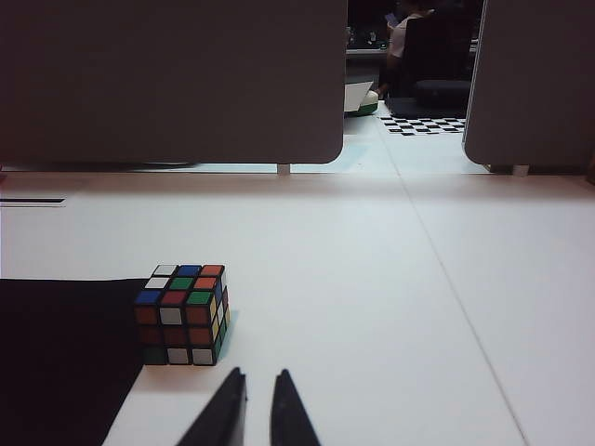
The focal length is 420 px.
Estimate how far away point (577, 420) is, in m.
0.283
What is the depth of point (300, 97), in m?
0.664
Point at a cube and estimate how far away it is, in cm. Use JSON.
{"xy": [182, 316], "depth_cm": 31.0}
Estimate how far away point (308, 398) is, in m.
0.302
